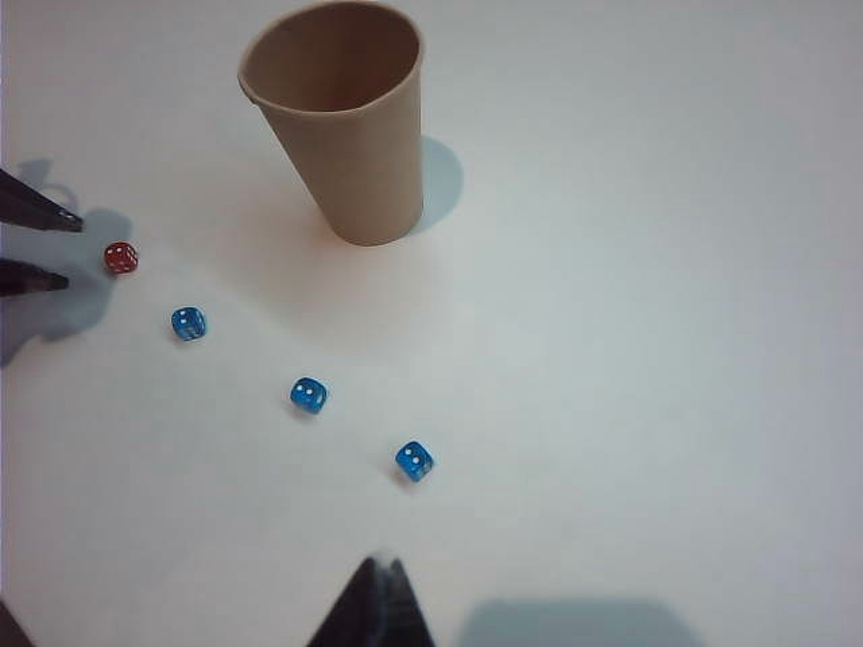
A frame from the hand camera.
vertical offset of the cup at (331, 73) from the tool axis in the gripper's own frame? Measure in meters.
0.031 m up
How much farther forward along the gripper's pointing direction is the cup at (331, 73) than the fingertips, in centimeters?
24.1 cm
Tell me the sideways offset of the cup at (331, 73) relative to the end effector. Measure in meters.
0.046 m to the left
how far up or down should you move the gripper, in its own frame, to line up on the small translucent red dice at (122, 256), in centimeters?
5.5 cm down
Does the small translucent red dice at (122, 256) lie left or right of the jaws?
left
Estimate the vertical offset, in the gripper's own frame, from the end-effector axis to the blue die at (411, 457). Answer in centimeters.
9.1 cm down
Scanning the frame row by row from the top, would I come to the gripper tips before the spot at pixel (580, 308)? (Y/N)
N
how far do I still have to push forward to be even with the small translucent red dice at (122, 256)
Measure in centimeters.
22.0 cm
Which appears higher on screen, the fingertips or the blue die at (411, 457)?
the blue die at (411, 457)
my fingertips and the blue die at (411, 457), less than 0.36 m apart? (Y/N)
Y
